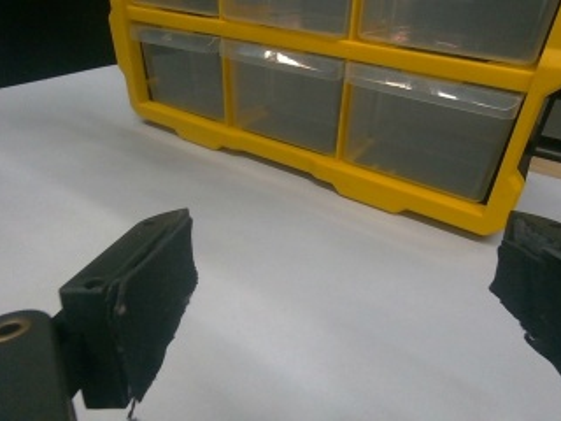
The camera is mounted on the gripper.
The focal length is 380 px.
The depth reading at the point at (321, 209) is 11.9 inches.
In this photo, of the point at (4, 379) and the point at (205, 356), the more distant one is the point at (205, 356).
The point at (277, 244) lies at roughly 10.5 inches from the camera.
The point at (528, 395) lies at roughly 6.8 inches from the camera.
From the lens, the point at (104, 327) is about 2.6 inches away.
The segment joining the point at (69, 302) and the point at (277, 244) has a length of 8.0 inches.
